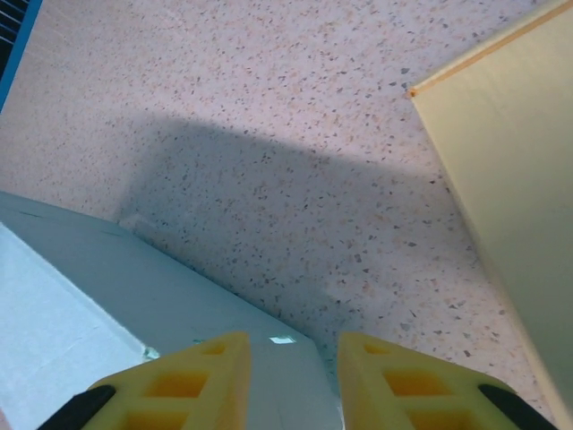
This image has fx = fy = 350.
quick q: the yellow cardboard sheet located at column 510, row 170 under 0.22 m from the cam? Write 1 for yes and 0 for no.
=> 1
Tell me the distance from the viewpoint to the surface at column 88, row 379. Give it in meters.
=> Its depth is about 0.096 m.
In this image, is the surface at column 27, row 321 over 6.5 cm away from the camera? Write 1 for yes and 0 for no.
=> 1
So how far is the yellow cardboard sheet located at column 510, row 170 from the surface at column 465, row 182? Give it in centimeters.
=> About 1.4 cm apart.
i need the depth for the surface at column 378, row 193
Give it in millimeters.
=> About 185 mm.
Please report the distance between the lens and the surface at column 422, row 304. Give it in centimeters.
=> Maybe 16.3 cm.
